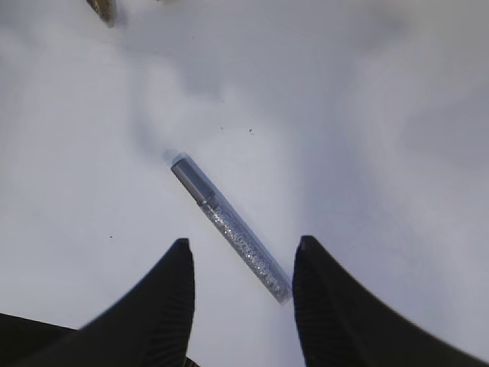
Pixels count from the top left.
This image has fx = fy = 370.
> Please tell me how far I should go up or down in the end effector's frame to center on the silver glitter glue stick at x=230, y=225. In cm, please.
6.6 down
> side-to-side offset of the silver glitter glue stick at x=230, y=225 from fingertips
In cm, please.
0.6 left
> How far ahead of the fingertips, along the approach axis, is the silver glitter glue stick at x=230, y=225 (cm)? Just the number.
11.6
